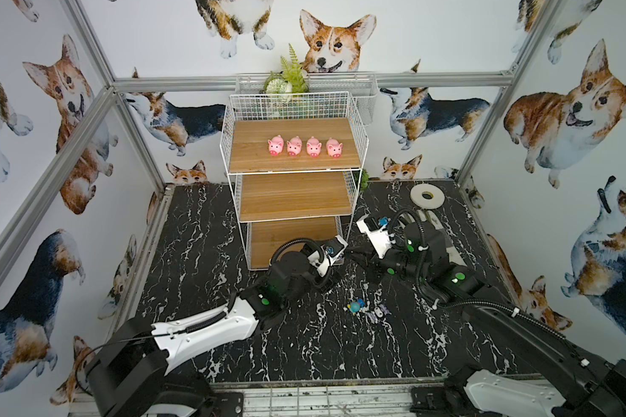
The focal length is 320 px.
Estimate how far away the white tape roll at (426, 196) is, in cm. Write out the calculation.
Physical size ≈ 12.7 cm
Opposite edges: (409, 196), (443, 196)
Size in the image = 443 − 409 = 34 px
Distance from the camera = focal length × physical size ÷ size in the image = 320 × 12.7 ÷ 34 = 119.5 cm
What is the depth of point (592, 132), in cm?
72.9
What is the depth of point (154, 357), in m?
0.42
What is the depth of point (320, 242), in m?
0.75
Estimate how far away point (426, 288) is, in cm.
58.3
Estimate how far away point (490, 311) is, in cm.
50.6
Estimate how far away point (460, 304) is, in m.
0.54
